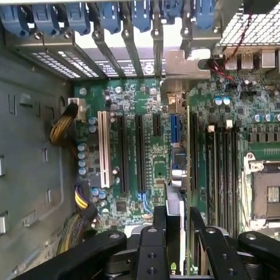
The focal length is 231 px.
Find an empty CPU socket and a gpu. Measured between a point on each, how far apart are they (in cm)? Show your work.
Empty CPU socket: at (273, 195), depth ~ 27.3 cm
Gpu: at (174, 198), depth ~ 14.1 cm
Offset across the image ~ 13.1 cm
Depth offset = 27.3 - 14.1 = 13.2 cm
Distance = sqrt(offset across the image**2 + depth offset**2) = sqrt(13.1**2 + 13.2**2) = 18.6 cm
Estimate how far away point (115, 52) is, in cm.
18.1
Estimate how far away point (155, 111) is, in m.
0.268
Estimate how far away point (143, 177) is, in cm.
26.4
